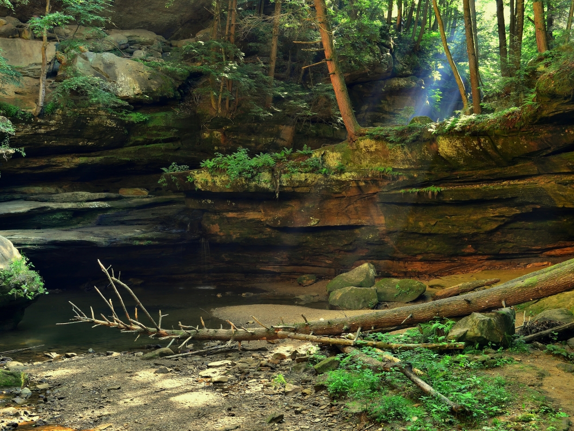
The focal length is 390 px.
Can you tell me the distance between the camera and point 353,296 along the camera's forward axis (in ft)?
44.0

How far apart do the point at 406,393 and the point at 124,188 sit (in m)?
18.7

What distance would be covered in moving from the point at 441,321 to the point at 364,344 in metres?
1.79

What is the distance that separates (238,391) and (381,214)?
34.4 ft

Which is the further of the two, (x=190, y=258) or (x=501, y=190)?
(x=190, y=258)

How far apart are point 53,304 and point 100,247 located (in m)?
2.89

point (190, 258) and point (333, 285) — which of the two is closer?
point (333, 285)

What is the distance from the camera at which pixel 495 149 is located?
12.9m

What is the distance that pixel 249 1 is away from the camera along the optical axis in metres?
23.3

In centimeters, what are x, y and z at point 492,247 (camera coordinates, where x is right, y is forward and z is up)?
(745, 1441, -117)

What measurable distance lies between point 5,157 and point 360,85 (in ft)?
60.8

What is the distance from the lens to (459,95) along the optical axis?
29.9 metres

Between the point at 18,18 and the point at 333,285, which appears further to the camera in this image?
the point at 18,18

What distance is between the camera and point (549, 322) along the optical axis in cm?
730

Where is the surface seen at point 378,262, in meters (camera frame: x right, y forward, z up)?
(3.82, 16.51, -1.98)

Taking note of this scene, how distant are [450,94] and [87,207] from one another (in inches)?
1015

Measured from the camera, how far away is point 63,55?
18549 mm

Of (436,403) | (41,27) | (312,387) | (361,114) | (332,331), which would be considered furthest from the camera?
(361,114)

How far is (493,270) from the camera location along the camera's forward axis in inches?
558

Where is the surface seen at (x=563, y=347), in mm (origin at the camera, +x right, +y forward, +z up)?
(4456, 6404, -2132)

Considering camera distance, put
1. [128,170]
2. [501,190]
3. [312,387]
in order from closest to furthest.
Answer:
[312,387] < [501,190] < [128,170]

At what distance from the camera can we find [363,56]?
21.5 meters

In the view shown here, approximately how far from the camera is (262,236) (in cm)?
1754
